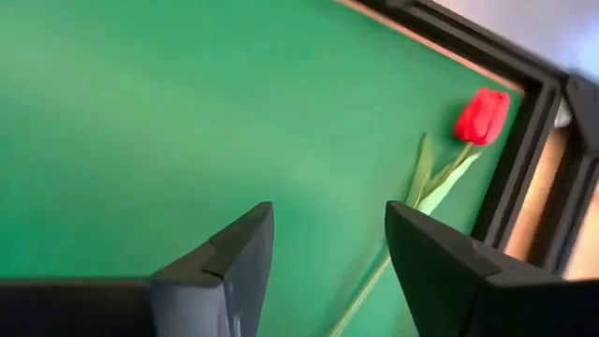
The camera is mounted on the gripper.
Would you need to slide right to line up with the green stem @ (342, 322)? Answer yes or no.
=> yes
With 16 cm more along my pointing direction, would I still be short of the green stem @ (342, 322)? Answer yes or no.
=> no
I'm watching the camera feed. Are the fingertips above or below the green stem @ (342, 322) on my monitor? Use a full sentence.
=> The fingertips appear above the green stem @ (342, 322) in the photo.
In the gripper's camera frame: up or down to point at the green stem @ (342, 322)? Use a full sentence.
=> Judging by the wrist camera, the tool tip reaches alignment with the green stem @ (342, 322) by moving down.
